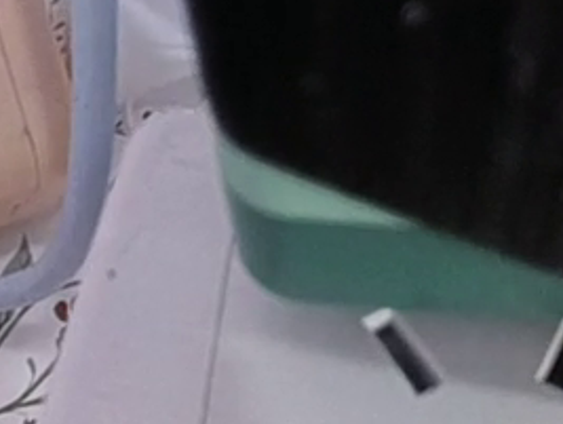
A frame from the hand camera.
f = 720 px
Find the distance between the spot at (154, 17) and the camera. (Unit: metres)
0.238 m.
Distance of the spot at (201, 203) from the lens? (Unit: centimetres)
7.3 cm.
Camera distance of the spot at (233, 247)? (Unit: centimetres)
6.8 cm.
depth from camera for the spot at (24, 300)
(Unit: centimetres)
16.5 cm.
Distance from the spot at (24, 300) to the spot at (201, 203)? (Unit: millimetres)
108 mm.
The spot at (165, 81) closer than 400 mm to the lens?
Yes.
